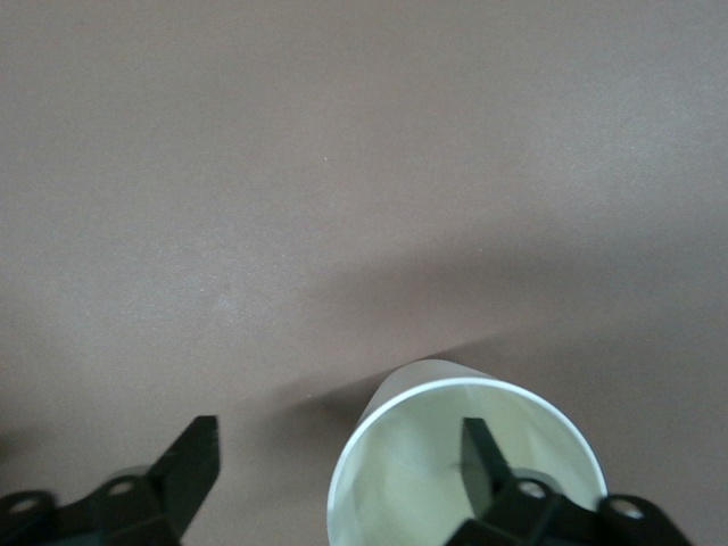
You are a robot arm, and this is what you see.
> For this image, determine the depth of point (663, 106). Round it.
About 0.20 meters
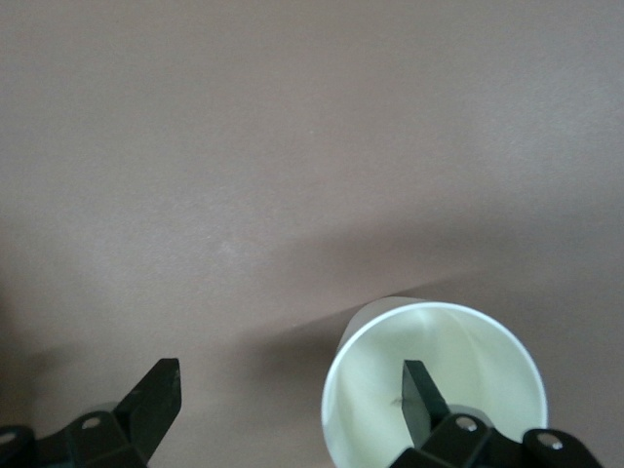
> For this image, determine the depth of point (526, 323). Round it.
About 0.21 meters
